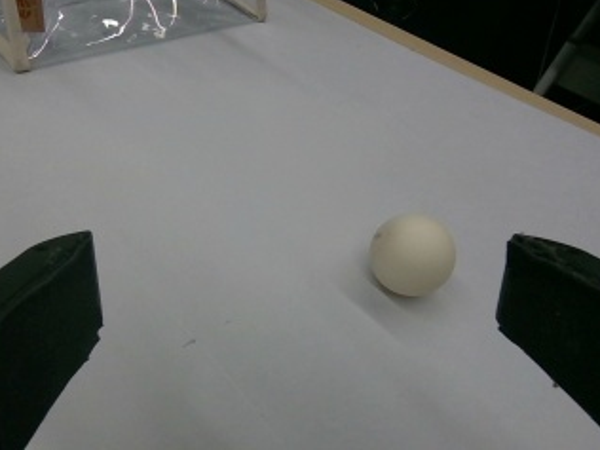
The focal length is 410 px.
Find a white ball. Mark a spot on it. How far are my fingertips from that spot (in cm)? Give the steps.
Where the fingertips would meet: at (295, 245), depth: about 11.2 cm
White ball: at (412, 253), depth: about 18.6 cm
Ahead = object depth - fingertip depth = 18.6 - 11.2 = 7.4 cm
Right of the fingertips: about 5.9 cm
Down from the fingertips: about 0.8 cm
Total distance = sqrt(ahead^2 + right^2 + down^2) = sqrt(7.4^2 + 5.9^2 + 0.8^2) = 9.5 cm
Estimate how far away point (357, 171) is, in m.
0.275
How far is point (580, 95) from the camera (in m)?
1.355
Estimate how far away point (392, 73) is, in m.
0.388
